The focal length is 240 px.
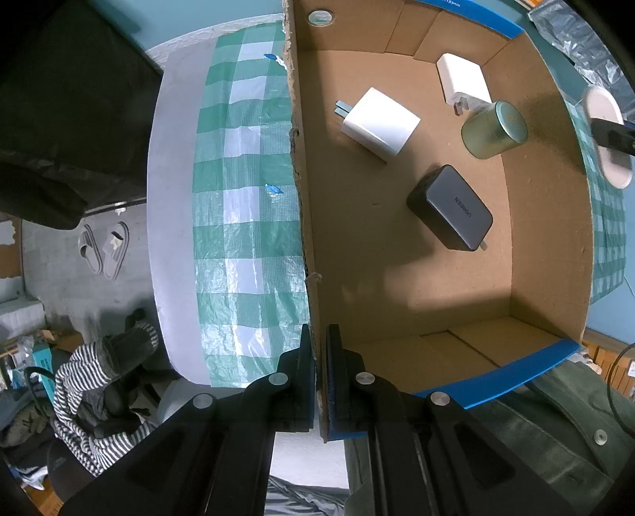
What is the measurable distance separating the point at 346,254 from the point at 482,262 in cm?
14.3

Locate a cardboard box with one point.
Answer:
(548, 221)

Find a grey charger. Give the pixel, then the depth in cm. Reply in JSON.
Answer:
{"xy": [450, 209], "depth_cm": 16.0}

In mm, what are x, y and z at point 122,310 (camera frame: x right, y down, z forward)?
(-955, 214, 912)

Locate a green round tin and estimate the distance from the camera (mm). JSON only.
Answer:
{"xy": [493, 129], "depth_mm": 142}

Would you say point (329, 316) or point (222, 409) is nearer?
point (222, 409)

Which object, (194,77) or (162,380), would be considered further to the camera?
(162,380)

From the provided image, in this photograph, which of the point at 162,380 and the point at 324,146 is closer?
the point at 324,146

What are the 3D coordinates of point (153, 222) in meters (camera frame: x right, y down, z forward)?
(-0.154, -0.043, 0.192)

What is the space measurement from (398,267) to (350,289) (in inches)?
1.81

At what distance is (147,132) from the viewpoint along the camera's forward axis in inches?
22.30

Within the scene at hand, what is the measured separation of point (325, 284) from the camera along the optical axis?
201mm

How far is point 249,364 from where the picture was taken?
0.21 meters

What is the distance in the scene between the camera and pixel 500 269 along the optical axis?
8.07 inches

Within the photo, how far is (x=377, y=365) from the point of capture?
0.538 ft

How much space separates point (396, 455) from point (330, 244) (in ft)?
0.55

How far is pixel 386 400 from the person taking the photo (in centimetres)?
6.8

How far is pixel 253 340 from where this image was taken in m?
0.20

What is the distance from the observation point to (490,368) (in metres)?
0.13

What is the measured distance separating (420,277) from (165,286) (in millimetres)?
236
